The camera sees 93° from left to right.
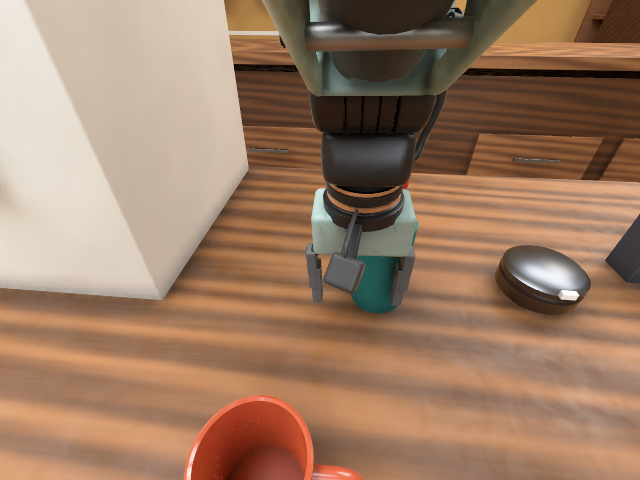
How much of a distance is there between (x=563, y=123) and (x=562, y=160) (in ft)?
0.62

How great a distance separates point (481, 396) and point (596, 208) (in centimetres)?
52.8

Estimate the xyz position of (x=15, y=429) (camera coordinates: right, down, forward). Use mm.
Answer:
(-284, 177, 285)

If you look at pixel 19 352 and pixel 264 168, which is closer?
pixel 19 352

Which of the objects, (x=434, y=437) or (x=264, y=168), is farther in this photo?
(x=264, y=168)

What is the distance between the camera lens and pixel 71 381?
321mm

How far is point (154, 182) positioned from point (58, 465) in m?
0.29

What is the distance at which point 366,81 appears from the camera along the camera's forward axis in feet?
0.49

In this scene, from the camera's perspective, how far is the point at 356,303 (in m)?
0.40

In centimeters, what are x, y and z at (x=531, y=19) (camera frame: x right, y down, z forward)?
(174.0, -181.4, 251.3)

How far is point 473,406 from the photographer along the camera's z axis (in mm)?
302

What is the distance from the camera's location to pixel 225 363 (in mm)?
338

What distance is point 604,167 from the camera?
5.383 feet

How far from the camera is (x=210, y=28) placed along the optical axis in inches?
19.69

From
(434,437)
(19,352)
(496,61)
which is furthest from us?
(496,61)

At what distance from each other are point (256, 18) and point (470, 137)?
87.52 inches

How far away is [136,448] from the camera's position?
27.3cm

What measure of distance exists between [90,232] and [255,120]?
146.6cm

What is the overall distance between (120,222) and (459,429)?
403 mm

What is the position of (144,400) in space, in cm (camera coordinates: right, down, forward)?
(-17.6, 16.1, 30.6)

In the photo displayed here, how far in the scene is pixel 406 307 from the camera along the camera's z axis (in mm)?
402

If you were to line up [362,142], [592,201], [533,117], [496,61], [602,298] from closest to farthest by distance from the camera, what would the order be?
1. [362,142]
2. [602,298]
3. [592,201]
4. [496,61]
5. [533,117]

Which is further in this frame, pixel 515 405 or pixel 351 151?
pixel 515 405
